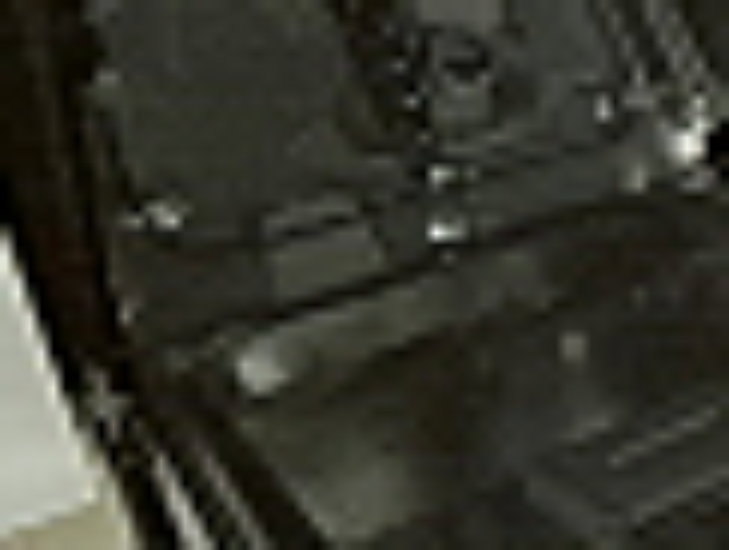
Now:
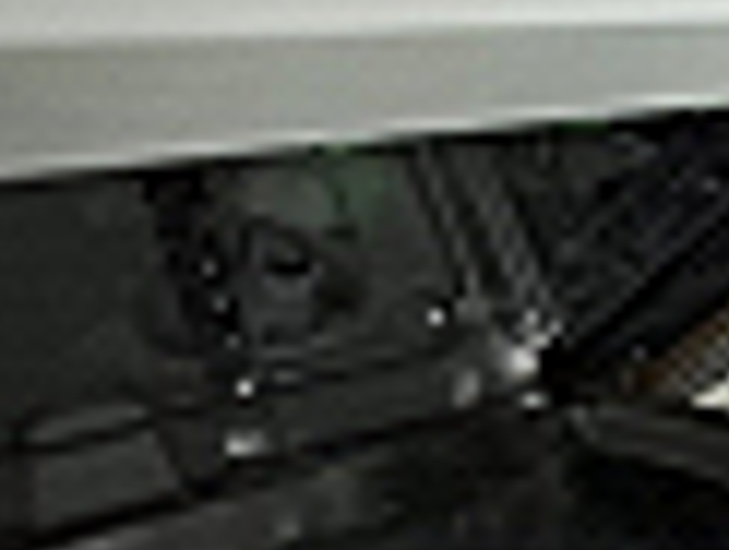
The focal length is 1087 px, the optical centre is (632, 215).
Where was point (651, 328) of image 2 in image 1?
out of view
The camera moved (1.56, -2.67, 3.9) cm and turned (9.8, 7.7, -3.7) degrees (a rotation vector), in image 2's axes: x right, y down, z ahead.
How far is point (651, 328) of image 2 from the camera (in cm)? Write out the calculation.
Same point in image 1: out of view, so can't triangulate
Depth ≈ 93.7 cm
